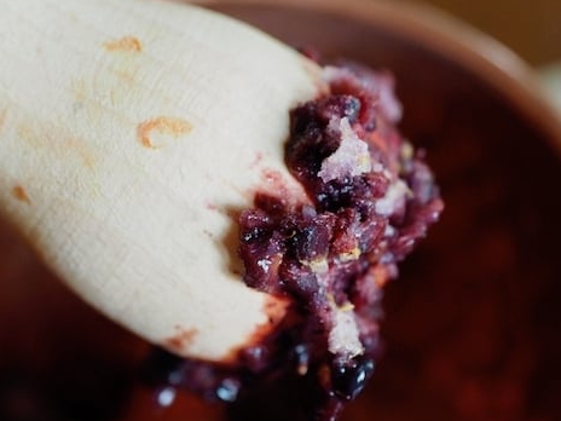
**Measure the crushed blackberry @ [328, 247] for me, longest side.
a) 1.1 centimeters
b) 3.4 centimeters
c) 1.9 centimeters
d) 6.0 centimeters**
b) 3.4 centimeters

